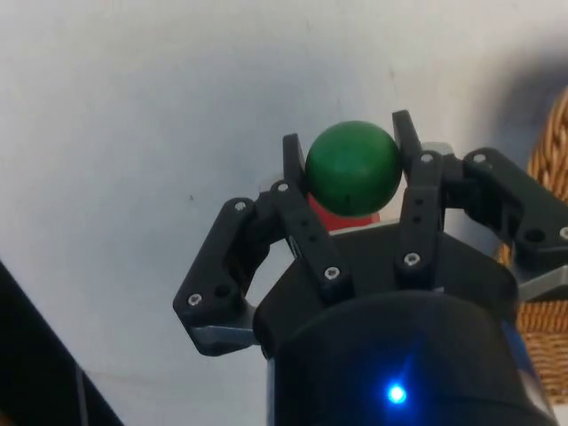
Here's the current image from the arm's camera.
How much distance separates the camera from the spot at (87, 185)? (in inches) Approximately 15.6 in.
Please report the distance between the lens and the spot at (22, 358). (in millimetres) Approximately 588 mm.
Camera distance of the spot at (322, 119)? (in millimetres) Approximately 345 mm.
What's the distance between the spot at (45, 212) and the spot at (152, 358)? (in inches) Approximately 7.9 in.
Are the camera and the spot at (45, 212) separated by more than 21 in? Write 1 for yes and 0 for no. 0
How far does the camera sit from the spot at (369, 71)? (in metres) Approximately 0.321 m.
